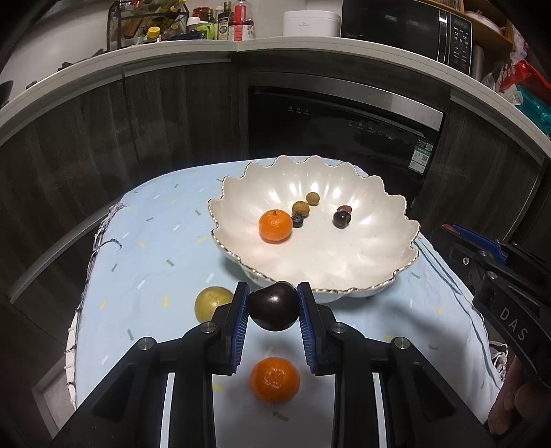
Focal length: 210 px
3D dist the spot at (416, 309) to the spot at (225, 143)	29 in.
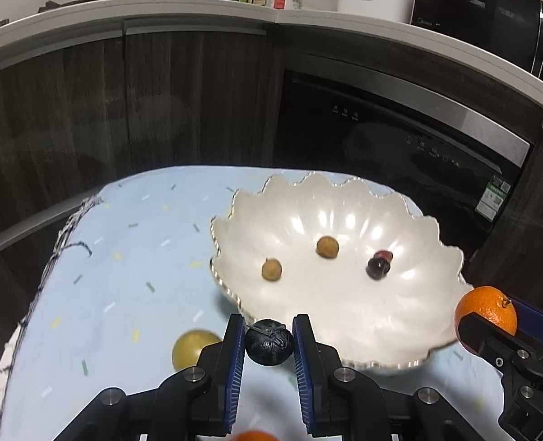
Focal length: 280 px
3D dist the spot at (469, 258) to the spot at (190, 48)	29 in.
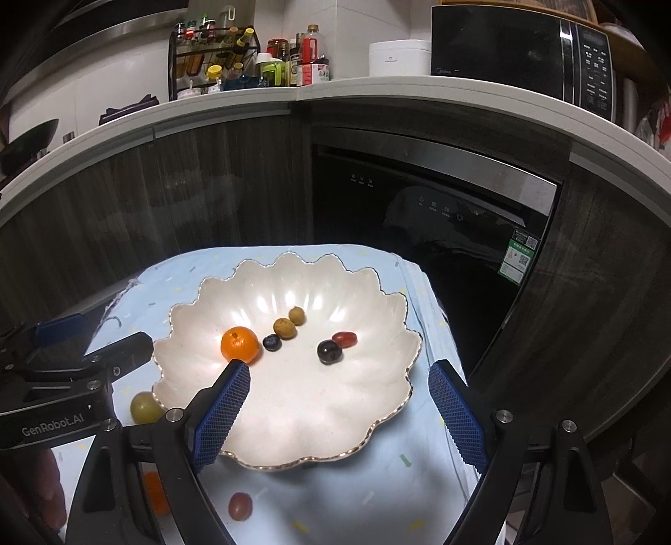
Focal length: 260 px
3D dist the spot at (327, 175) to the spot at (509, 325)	22 in.
